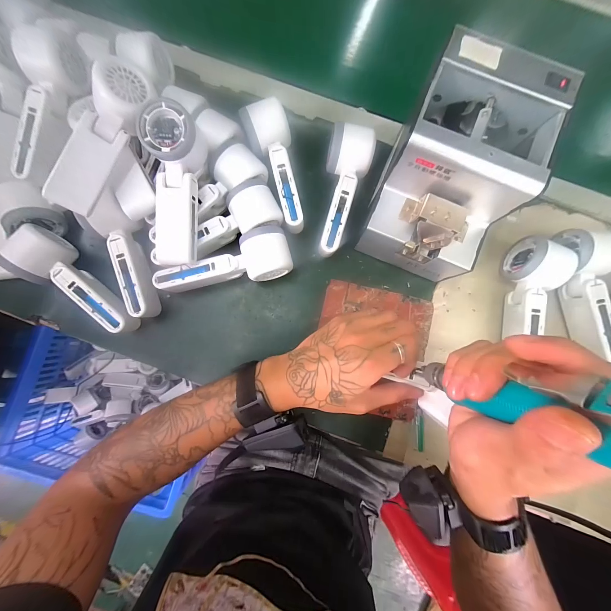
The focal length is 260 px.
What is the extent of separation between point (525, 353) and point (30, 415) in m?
0.976

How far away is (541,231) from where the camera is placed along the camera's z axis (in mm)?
377

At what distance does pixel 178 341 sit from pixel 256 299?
11.5 cm

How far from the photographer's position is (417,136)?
0.222 metres

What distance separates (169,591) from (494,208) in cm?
48.5

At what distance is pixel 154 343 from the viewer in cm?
34.3

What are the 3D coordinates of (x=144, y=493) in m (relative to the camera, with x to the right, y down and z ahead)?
(-0.167, 0.195, 0.270)

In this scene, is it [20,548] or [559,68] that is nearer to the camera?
[20,548]

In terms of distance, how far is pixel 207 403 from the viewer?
0.876 ft

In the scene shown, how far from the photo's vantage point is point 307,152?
1.193 ft

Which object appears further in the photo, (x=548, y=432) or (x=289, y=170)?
(x=289, y=170)

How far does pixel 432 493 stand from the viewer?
218 millimetres

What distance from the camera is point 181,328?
0.340 metres

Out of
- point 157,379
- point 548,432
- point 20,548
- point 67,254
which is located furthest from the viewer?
point 157,379

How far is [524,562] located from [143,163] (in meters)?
0.553

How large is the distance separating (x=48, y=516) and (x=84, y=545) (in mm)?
40

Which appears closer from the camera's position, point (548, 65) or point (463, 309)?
point (548, 65)

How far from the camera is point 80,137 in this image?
0.859 ft

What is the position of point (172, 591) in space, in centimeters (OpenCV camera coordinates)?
(-12.2, 26.3, 23.9)

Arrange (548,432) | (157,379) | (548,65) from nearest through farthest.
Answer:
(548,432), (548,65), (157,379)

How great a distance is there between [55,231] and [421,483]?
49.5 cm

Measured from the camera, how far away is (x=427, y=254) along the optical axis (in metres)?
0.290

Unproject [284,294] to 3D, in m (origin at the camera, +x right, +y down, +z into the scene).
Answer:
(-0.029, -0.014, 0.355)
